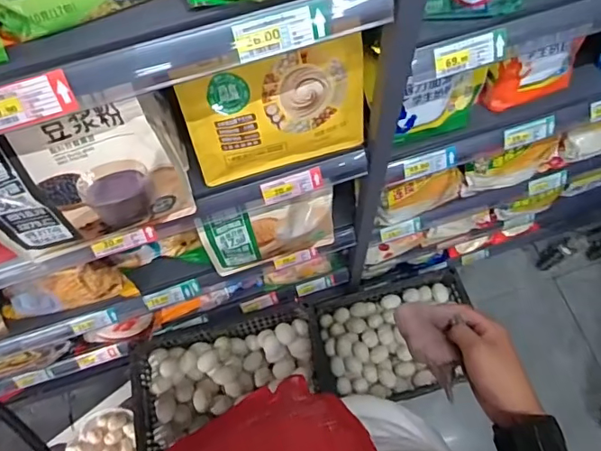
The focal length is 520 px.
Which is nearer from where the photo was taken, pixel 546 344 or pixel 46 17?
pixel 46 17

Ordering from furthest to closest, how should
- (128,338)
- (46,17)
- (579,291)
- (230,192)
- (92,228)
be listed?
(579,291)
(128,338)
(230,192)
(92,228)
(46,17)

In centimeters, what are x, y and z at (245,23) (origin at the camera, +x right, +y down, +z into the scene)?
(-5.2, -19.1, 49.0)

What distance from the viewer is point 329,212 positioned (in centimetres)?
97.9

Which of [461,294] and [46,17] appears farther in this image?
[461,294]

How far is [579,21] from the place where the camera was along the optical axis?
0.81 m

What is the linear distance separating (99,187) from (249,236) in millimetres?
344

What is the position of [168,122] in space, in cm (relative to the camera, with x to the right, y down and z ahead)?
(-17.8, -13.8, 69.2)

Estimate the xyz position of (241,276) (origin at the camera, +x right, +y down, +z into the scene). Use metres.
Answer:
(-0.143, 0.124, 1.259)

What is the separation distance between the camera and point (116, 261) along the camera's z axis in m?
1.00

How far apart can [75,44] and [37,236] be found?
0.30 meters

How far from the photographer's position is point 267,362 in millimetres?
1302

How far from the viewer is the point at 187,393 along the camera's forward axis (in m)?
1.24

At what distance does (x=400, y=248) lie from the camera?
1.28 meters

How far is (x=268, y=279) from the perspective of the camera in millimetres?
1277

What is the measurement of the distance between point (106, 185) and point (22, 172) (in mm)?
92

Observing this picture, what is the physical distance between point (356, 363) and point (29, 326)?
31.81 inches

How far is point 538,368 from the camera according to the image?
151.3cm

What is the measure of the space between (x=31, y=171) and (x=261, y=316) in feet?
2.67

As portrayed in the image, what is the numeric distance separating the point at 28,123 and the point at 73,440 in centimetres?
126.0

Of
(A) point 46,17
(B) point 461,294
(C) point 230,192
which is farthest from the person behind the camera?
(B) point 461,294

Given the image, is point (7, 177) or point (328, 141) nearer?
point (7, 177)

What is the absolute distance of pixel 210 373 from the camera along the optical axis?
1.26m
